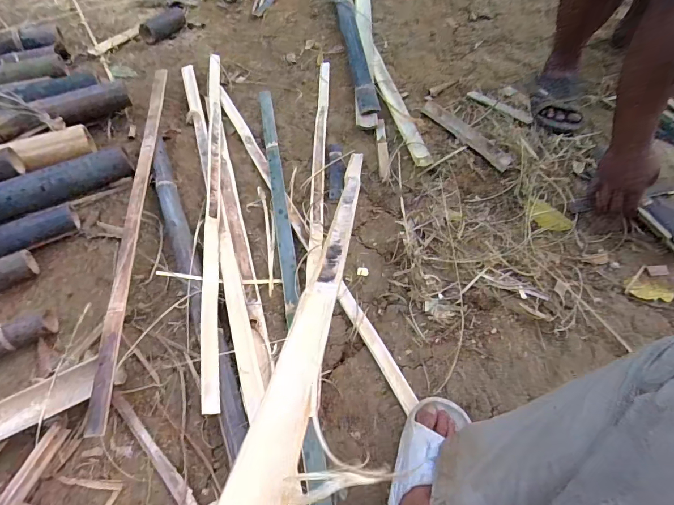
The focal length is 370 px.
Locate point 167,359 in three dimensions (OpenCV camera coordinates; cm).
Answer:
(-31.1, 19.7, 68.0)

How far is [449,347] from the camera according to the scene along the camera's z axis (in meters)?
0.666

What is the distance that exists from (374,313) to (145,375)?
1.413 ft

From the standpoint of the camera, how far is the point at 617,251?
782 millimetres

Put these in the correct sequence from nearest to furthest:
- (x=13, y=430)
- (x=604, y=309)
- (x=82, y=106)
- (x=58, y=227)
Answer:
(x=13, y=430), (x=604, y=309), (x=58, y=227), (x=82, y=106)

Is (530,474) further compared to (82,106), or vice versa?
(82,106)

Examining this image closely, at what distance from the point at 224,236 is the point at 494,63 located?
3.218 ft

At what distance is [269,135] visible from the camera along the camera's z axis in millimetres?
965

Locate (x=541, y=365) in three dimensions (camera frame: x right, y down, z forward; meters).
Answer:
(0.355, 0.197, 0.644)

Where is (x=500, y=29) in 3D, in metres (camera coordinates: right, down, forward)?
(0.587, -0.800, 1.325)

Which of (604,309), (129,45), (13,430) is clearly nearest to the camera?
(13,430)

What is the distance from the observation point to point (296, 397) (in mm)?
222

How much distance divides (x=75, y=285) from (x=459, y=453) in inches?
30.76

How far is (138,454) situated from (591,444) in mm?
636

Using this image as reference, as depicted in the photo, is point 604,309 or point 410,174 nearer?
point 604,309

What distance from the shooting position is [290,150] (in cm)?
98.0

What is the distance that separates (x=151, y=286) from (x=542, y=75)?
116.7 cm

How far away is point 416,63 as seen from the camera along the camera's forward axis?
121.4cm

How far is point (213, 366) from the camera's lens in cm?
61.1

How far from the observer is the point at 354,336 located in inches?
26.79

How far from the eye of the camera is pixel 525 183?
87.5 centimetres

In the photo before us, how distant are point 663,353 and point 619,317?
0.403m

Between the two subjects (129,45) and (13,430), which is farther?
(129,45)
